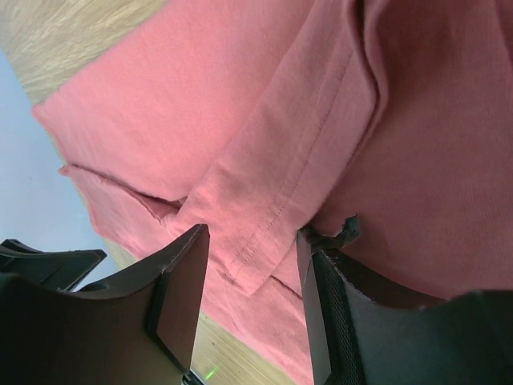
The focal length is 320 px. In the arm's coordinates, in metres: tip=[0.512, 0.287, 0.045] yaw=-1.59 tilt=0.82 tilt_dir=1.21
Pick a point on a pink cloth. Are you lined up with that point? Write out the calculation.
Pink cloth: pixel (252, 119)
Going straight down, the gripper lands at: (269, 218)
Gap right in the picture ≈ -0.012 m
Gap up in the picture ≈ 0.049 m
Picture right, in the arm's axes = (cos(yaw), sin(yaw)) = (cos(-1.59), sin(-1.59)) = (-0.019, -1.000)
Picture up, in the arm's axes = (-sin(yaw), cos(yaw)) = (1.000, -0.019)
Move = gap right × picture right + gap up × picture up = -0.012 × (-0.019, -1.000) + 0.049 × (1.000, -0.019) = (0.049, 0.011) m
New position = tip + move = (0.512, 0.287) + (0.049, 0.011) = (0.561, 0.298) m
Length of the move = √(0.049² + 0.011²) = 0.050 m
Lined up (within 0.02 m)? 0.050 ≥ 0.02, so no
